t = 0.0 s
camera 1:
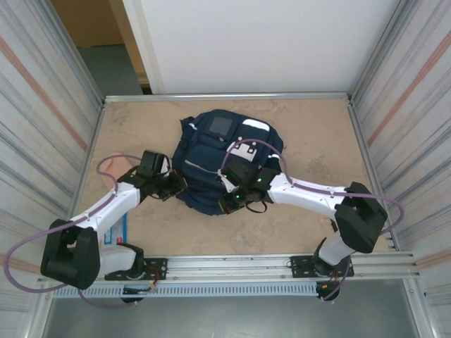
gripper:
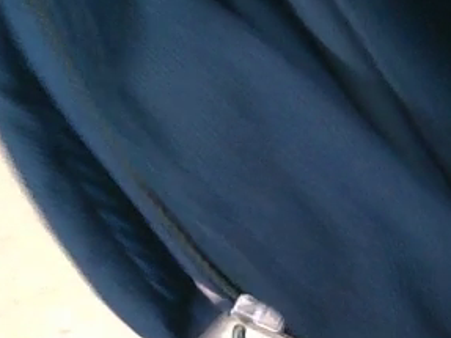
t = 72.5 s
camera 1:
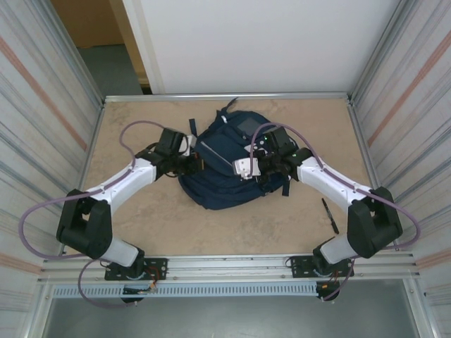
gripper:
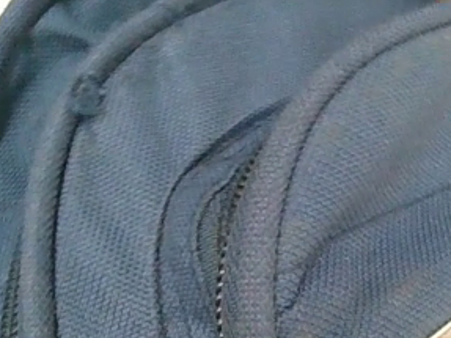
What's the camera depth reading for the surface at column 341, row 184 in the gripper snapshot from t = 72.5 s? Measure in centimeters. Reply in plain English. Estimated at 9.4cm.
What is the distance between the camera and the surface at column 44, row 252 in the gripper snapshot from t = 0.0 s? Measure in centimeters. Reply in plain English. Roughly 22.3cm from the viewpoint.
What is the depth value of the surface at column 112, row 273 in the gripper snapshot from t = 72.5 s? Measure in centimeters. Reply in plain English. About 10.3cm from the camera.
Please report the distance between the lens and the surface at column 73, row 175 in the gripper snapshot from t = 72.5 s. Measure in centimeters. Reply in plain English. Roughly 11.3cm from the viewpoint.
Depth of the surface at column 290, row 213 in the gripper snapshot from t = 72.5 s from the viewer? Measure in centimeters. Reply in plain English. Roughly 8.9cm.
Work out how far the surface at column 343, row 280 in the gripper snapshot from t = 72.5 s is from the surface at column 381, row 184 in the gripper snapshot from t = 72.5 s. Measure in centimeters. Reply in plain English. ~1.9cm
